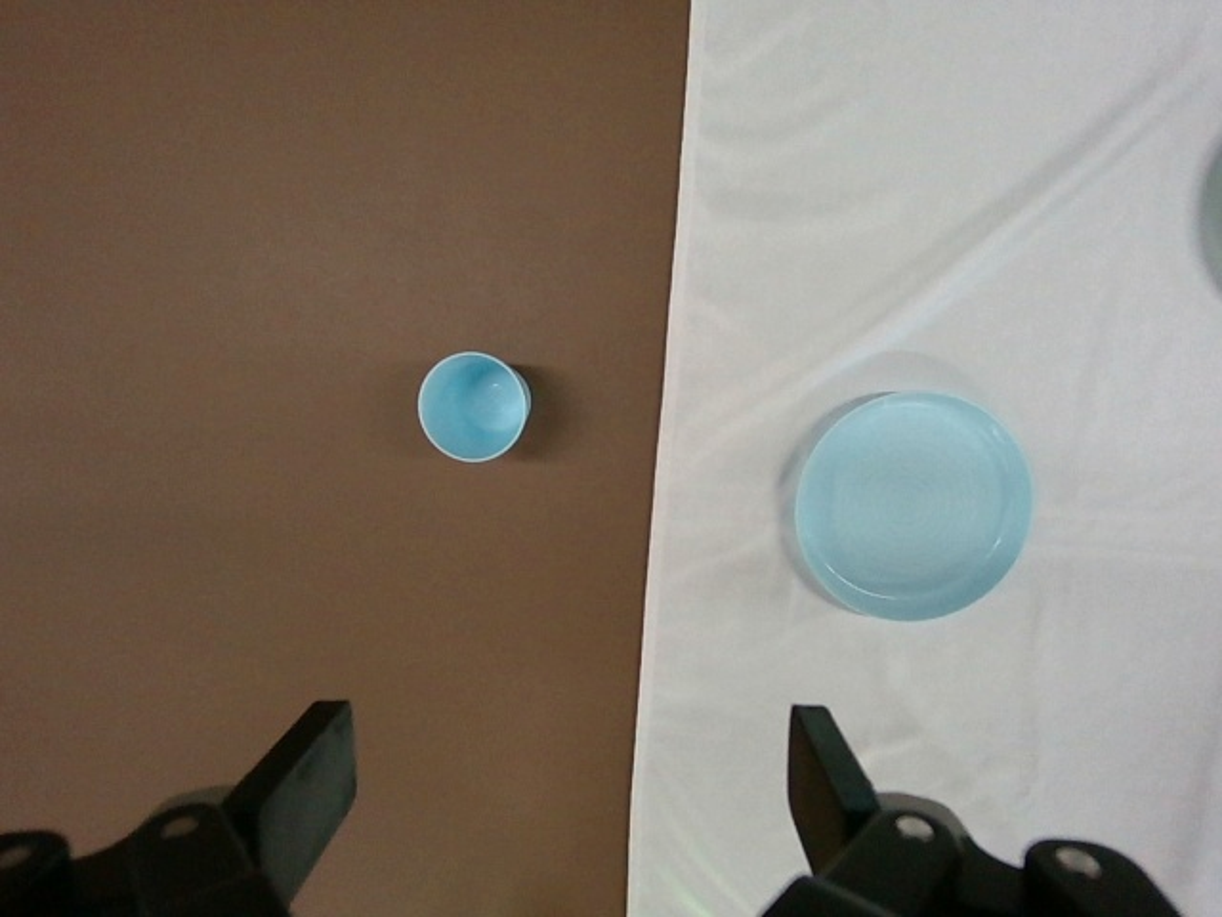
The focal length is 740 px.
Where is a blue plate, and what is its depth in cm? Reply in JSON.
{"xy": [915, 505], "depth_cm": 58.9}
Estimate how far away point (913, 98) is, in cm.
55.0
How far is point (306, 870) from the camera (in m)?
0.130
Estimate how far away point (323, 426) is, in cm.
60.5
